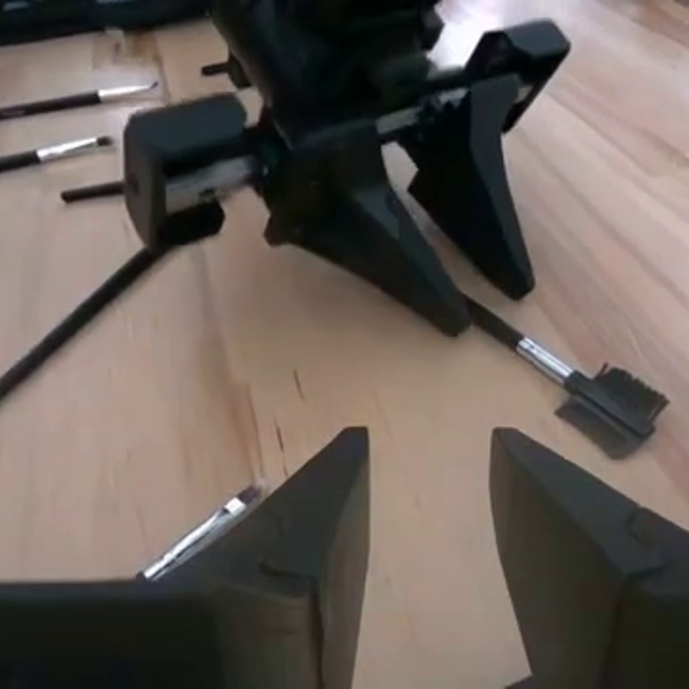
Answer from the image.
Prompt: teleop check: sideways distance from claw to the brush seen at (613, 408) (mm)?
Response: 62 mm to the right.

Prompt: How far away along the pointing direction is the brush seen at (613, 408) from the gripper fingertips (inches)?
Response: 3.0 in.

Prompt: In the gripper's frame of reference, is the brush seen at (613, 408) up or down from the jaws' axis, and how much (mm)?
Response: 28 mm down.

